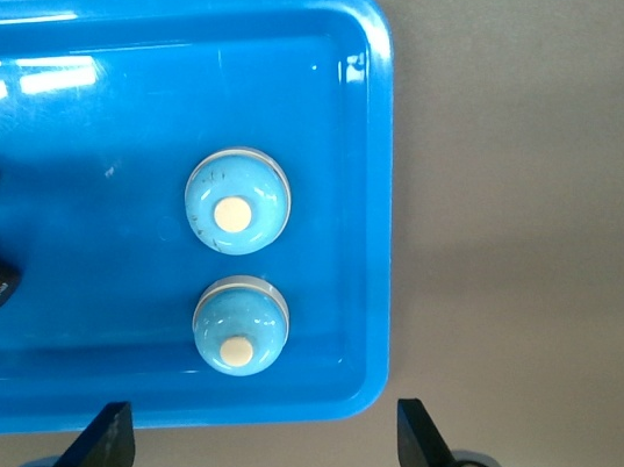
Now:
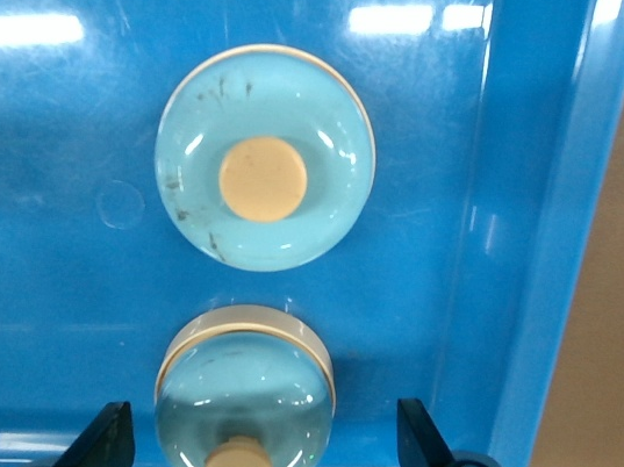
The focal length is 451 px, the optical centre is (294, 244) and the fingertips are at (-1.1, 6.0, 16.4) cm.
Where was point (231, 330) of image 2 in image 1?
[229, 287]
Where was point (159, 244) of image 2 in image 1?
[189, 246]
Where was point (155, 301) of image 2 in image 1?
[189, 276]
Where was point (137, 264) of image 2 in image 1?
[179, 258]
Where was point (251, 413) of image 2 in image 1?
[241, 324]
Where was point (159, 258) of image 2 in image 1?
[190, 254]
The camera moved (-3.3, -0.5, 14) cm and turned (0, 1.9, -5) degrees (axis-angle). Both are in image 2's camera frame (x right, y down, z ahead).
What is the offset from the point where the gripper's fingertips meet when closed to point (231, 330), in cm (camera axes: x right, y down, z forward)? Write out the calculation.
Same point in image 1: (229, 287)
Lens distortion: small
With the camera's turn undone = (229, 287) rotated by (0, -1.9, 5) degrees = (210, 281)
Disparity in y = 281 - 330 = -49 px
Pixels from centre = 281 - 244 = 37 px
Depth = (focal length * move down - pixels from centre * move ahead) / disparity = (451 * (-0.5) - 37 * 14) / (-49) = (-225.5 - 518) / (-49) = -743.5 / (-49) = 15.2 cm
Right of the camera = (x - centre x) * depth / focal length = (231 - 294) * 15.2 / 451 = -2.1 cm
Down from the camera = (y - centre y) * depth / focal length = (330 - 244) * 15.2 / 451 = 2.9 cm
Offset = (right, down, depth) - fingertips = (-2.1, 2.9, 15.2) - (-1.1, 6.0, 16.4) = (-1.0, -3.1, -1.2) cm
Between the fingers? no
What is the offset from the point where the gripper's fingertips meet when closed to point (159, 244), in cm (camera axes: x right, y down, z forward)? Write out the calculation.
Same point in image 1: (189, 246)
Lens distortion: small
With the camera's turn undone = (189, 246) rotated by (0, -1.9, 5) degrees = (173, 236)
Disparity in x = 173 - 159 = 14 px
Pixels from centre = 173 - 294 = -121 px
Depth = (focal length * move right - pixels from centre * move ahead) / disparity = (451 * (-3.3) - (-121) * 14) / 14 = (-1488.3 - (-1694)) / 14 = 205.7 / 14 = 14.7 cm
Right of the camera = (x - centre x) * depth / focal length = (159 - 294) * 14.7 / 451 = -4.4 cm
Down from the camera = (y - centre y) * depth / focal length = (244 - 244) * 14.7 / 451 = 0.0 cm
Offset = (right, down, depth) - fingertips = (-4.4, 0.0, 14.7) - (-1.1, 6.0, 16.4) = (-3.3, -6.0, -1.7) cm
Between the fingers? no
